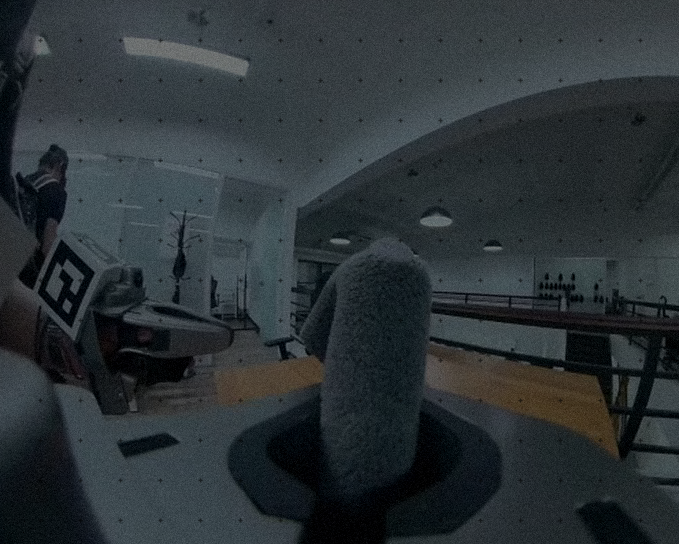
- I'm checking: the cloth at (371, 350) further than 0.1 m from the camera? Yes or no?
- No.
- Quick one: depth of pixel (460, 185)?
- 3.47 m.
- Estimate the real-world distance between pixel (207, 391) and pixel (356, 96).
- 3.78 m.
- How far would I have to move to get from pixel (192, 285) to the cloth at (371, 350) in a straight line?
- 2.96 m.
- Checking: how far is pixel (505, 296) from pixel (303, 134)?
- 6.01 m.
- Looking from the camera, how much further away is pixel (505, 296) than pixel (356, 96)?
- 2.28 m.
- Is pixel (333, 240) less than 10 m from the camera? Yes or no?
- Yes.
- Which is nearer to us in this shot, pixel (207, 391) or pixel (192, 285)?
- Pixel (207, 391).
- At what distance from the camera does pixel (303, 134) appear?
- 2.98 m.
